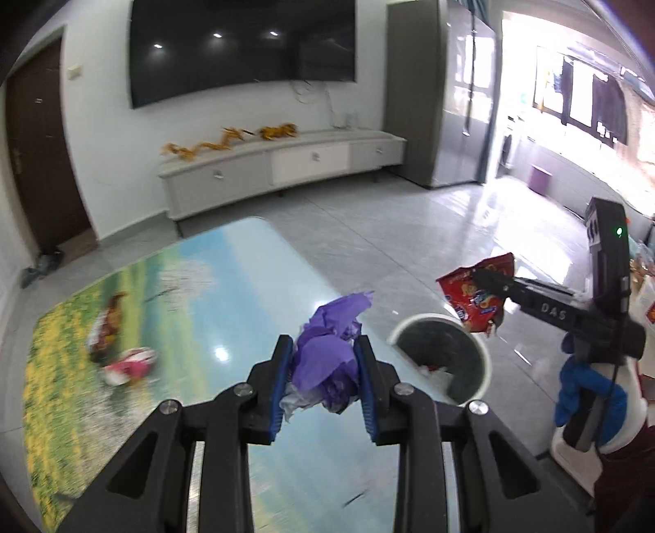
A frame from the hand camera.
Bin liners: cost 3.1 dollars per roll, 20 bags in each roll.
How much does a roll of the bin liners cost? A roll of the bin liners costs 3.1 dollars.
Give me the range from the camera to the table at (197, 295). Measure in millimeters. 330
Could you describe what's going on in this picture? A black gripper holds a crumpled purple wrapper above a table with a colourful printed top, where a couple of other wrappers lie. On the right, a gloved hand works a second gripper that holds a red packet near a bin on the floor. Behind them are a wall-mounted TV, a long low cabinet and a tall grey fridge.
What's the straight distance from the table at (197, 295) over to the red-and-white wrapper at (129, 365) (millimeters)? 148
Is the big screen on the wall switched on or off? It looks switched off, with a dark screen showing only a few reflected lights.
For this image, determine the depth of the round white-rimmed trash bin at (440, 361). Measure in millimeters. 582
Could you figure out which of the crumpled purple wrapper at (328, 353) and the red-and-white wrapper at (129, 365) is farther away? red-and-white wrapper
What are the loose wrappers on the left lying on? They are lying on a glossy tabletop with a colourful printed picture of yellow, green and blue.
